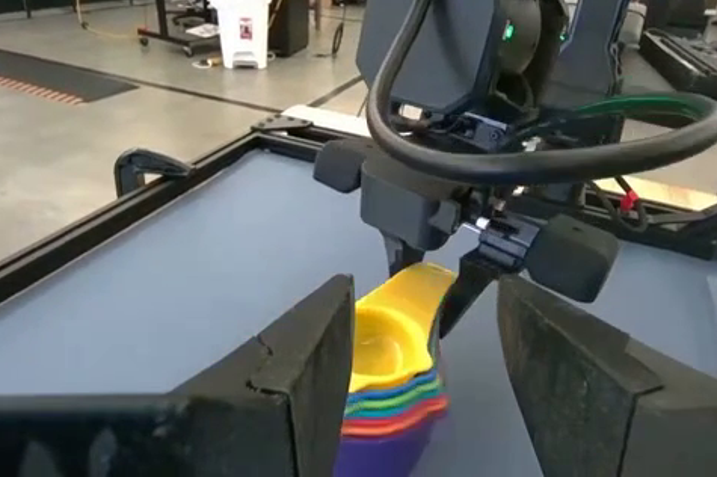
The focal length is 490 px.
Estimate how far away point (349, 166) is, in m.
0.31
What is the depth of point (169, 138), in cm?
267.0
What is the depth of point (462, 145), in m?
0.25
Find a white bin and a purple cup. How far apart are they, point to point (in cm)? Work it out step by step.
White bin: at (239, 0), depth ≈ 360.5 cm
Purple cup: at (370, 453), depth ≈ 23.1 cm
Difference across the image ≈ 197.3 cm
Depth difference = 360.5 - 23.1 = 337.4 cm
Distance = √(difference across the image² + depth difference²) = √(197.3² + 337.4²) = 390.9 cm
